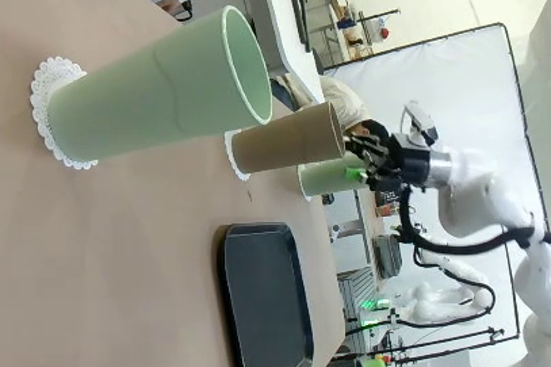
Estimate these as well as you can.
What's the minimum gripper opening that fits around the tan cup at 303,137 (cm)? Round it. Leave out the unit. 7
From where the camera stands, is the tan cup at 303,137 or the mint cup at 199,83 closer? mint cup
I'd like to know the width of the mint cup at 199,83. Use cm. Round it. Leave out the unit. 7
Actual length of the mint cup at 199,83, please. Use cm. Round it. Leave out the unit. 17
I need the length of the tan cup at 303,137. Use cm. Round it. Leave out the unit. 16
